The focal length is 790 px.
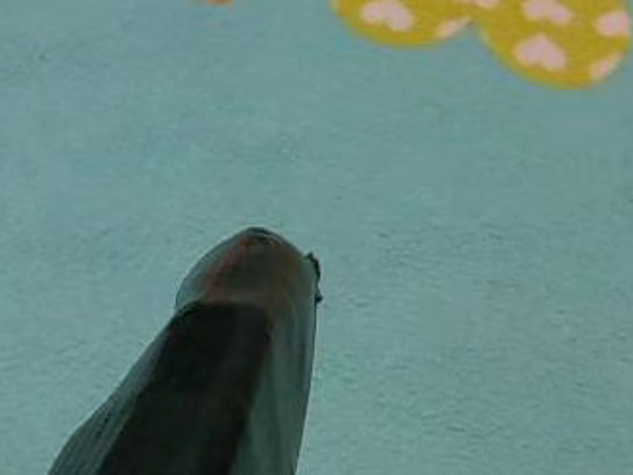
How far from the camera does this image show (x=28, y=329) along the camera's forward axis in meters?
0.23

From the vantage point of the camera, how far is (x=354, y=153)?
27.1 centimetres

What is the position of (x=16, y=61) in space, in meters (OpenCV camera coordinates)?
(-0.103, -0.061, 0.292)

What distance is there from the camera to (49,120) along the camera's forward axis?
0.28m

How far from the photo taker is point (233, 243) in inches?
3.95

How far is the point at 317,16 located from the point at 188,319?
0.26 m

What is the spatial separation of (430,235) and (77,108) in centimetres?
12.7

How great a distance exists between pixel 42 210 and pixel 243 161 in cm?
6.3

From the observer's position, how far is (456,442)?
21.4 centimetres

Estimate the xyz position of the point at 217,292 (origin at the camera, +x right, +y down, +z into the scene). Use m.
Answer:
(-0.010, 0.006, 0.082)

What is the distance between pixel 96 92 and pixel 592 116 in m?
0.18

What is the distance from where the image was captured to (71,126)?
0.901 ft

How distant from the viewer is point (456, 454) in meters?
0.21

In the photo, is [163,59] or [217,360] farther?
[163,59]

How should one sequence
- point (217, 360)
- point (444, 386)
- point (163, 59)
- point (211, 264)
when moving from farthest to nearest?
1. point (163, 59)
2. point (444, 386)
3. point (211, 264)
4. point (217, 360)

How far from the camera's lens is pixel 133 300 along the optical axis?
0.23 metres

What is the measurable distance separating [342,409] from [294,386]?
13.3 cm

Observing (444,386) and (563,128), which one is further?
(563,128)

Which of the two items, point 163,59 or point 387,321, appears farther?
point 163,59

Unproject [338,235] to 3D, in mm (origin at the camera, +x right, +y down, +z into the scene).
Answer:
(8, 0, 250)

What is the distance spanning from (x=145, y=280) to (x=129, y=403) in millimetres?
174

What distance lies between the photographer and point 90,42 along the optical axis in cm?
30.0

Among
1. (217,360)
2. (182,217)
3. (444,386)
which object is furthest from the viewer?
(182,217)
